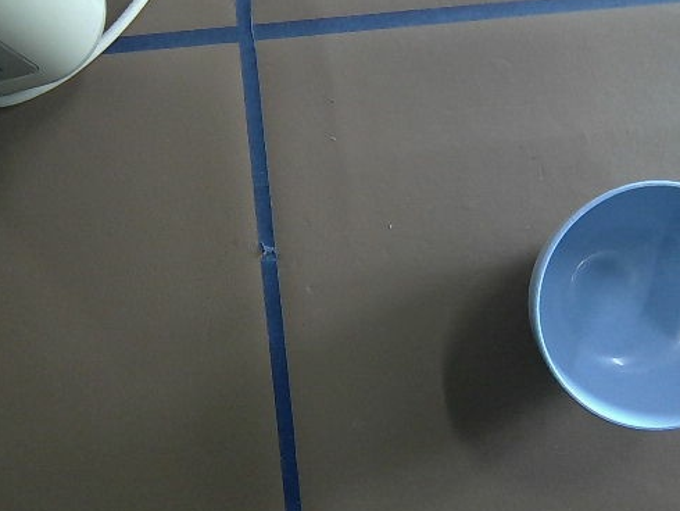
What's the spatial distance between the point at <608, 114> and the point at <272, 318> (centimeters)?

23.2

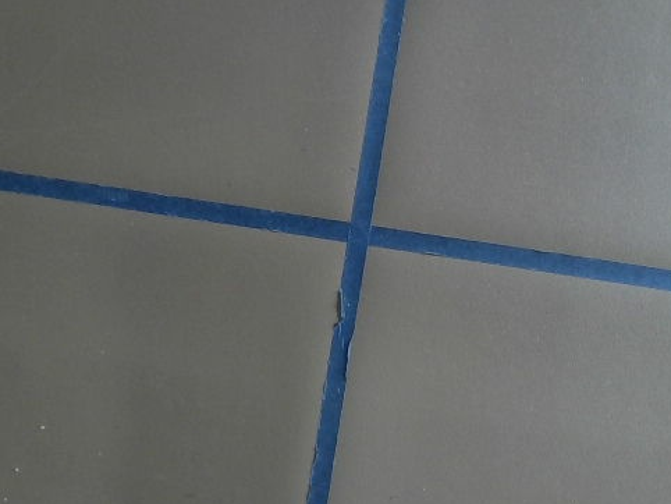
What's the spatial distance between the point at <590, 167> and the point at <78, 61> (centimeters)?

25.8

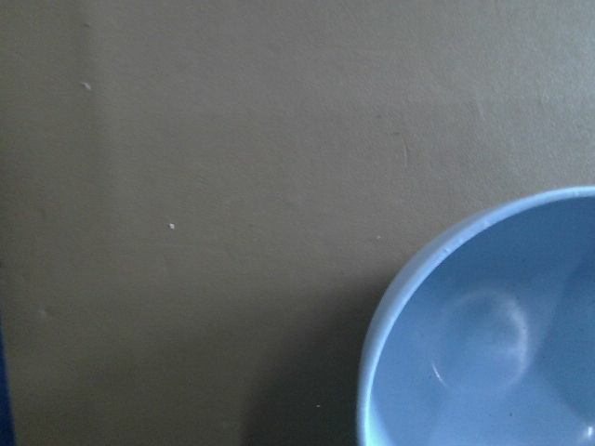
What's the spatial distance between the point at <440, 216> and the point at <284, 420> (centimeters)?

10.9

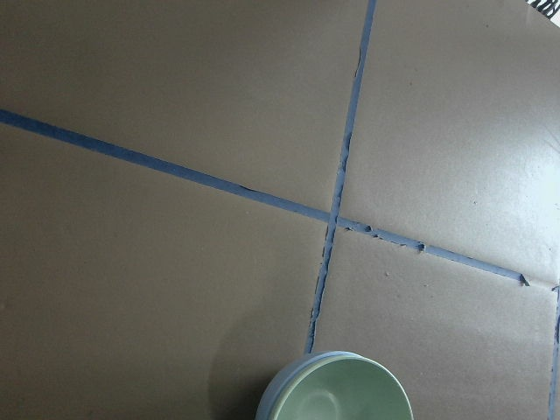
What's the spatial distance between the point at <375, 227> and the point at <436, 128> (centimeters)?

15.5

